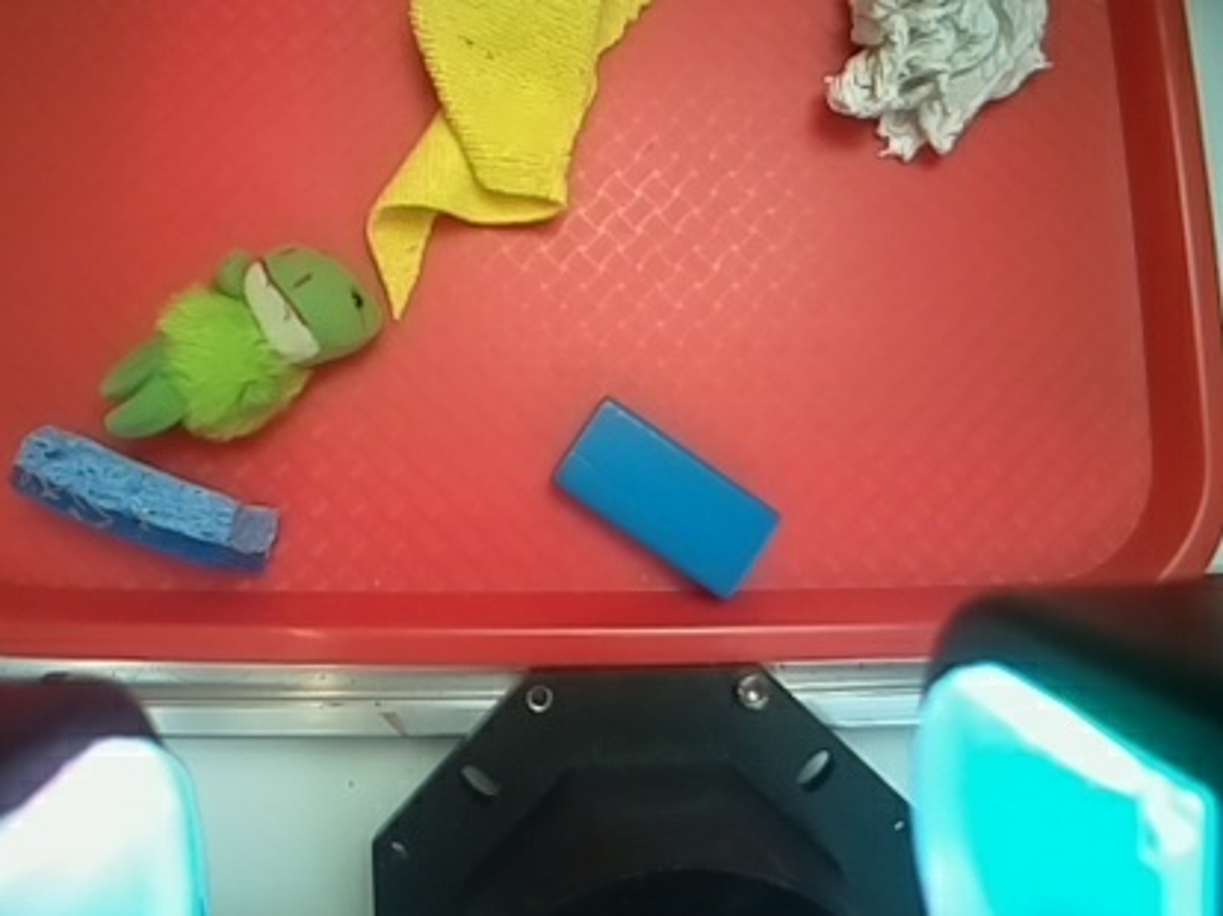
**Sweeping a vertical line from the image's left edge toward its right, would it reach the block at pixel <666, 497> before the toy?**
No

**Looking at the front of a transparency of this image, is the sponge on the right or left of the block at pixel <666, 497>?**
Left

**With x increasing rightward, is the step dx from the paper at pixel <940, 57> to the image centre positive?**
No

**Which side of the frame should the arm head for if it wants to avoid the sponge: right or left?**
Right

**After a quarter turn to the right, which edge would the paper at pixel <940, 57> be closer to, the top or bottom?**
Bottom

